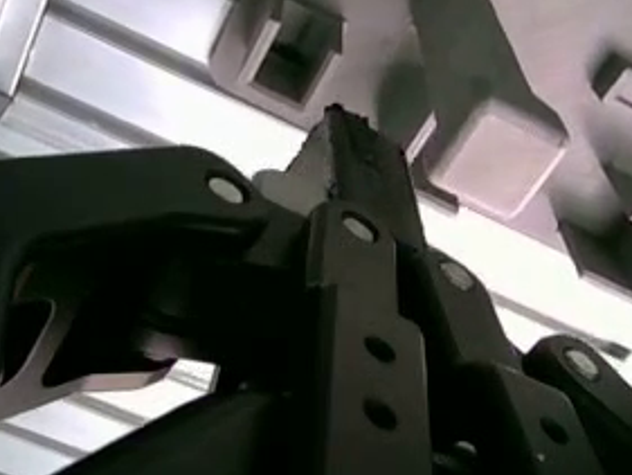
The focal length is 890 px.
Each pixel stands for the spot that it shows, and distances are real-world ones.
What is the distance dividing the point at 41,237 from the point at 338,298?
3.2cm

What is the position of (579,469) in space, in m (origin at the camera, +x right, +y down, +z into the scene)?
(0.026, 0.023, 0.091)

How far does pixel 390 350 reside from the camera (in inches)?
3.76

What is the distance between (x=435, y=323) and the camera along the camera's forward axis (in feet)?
0.377

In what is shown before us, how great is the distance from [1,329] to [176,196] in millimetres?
34

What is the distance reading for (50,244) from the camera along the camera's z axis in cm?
9.2

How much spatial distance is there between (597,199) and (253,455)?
340 mm

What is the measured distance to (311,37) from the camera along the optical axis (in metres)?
0.346

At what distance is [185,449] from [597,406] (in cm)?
5.8

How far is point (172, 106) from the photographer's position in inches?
14.96

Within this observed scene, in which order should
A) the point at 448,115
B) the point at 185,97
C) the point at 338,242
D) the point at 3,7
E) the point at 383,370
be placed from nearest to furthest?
1. the point at 383,370
2. the point at 338,242
3. the point at 448,115
4. the point at 3,7
5. the point at 185,97

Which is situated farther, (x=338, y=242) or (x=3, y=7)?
(x=3, y=7)

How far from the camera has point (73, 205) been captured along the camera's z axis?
0.320 feet

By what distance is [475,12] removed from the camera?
11.37 inches

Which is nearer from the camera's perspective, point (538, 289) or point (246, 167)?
point (246, 167)

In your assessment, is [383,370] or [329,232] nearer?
[383,370]

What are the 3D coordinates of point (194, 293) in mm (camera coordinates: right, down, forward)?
(-15, 7, 107)

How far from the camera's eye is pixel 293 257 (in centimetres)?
11.4

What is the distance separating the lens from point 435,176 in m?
0.233

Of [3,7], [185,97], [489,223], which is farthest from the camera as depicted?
[489,223]

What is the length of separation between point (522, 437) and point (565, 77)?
296mm

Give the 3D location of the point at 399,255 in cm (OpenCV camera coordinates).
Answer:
(1.2, 0.2, 12.4)

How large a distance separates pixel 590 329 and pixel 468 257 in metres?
0.076
